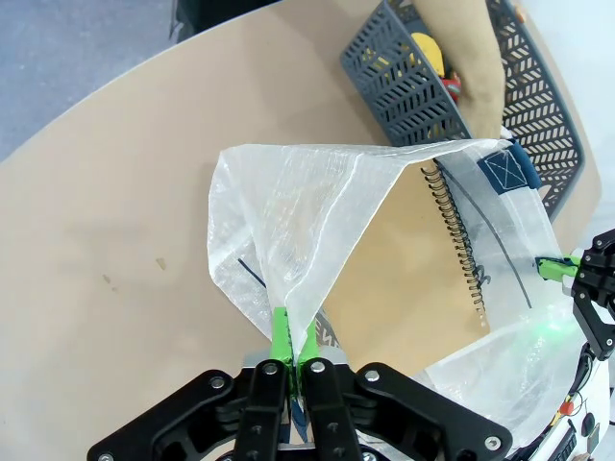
the spot at (519, 59) distance to camera (cm): 36.9
more remote of the spot at (177, 359) and the spot at (343, 48): spot at (343, 48)
depth order the spot at (256, 82) vs the spot at (122, 42) - farther: spot at (122, 42)
straight-line distance the spot at (213, 61) to the spot at (177, 359) (cm): 31.8
estimated depth of the spot at (213, 61) (cm): 33.7
the spot at (135, 306) range from camera (cm): 31.4
distance from the spot at (343, 48) to the spot at (122, 42) (cm): 114.0
